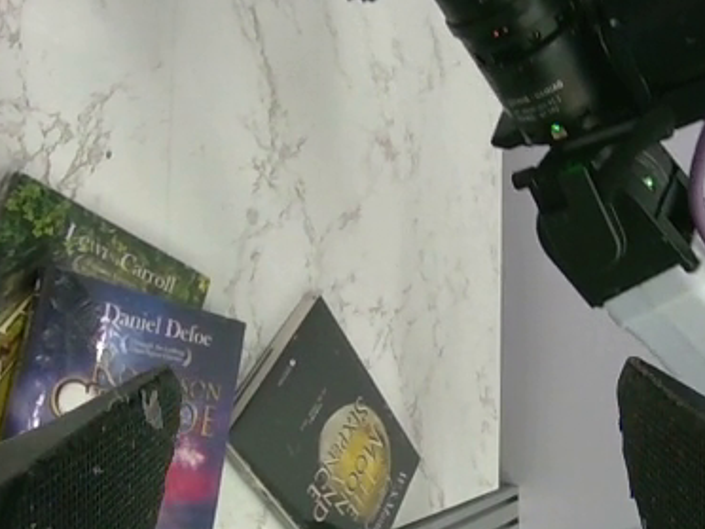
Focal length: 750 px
Q1. Which way should someone move the purple book at 99,332 so it appears centred left-to-right in the photo, with the camera unchanged?
A1. Right.

Q2. Is the green leafy-cover book at 36,228 farther left than the robot hand? (yes/no)
A2. Yes.

Q3. On screen, relative to the green leafy-cover book at 36,228, is the purple book at 99,332 up or down?
A3. Down.

